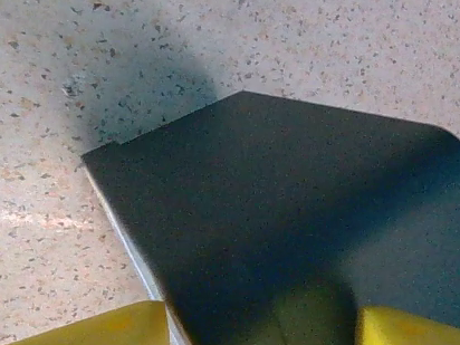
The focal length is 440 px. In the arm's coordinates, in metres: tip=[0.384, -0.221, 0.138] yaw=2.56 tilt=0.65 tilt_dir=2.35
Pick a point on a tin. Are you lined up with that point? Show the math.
Tin: pixel (322, 201)
Spot straight below the gripper: (260, 326)
Gap right in the picture ≈ 0.021 m
Gap up in the picture ≈ 0.020 m
Picture right, in the arm's axes = (cos(yaw), sin(yaw)) = (cos(2.56), sin(2.56)) = (-0.836, 0.549)
Picture up, in the arm's axes = (-sin(yaw), cos(yaw)) = (-0.549, -0.836)
Move = gap right * picture right + gap up * picture up = 0.021 * (-0.836, 0.549) + 0.020 * (-0.549, -0.836) = (-0.029, -0.005) m
New position = tip + move = (0.384, -0.221) + (-0.029, -0.005) = (0.355, -0.226) m
Distance to move = sqrt((-0.029)^2 + (-0.005)^2) = 0.029 m
Lined up (within 0.02 m)? 0.029 >= 0.02, so no
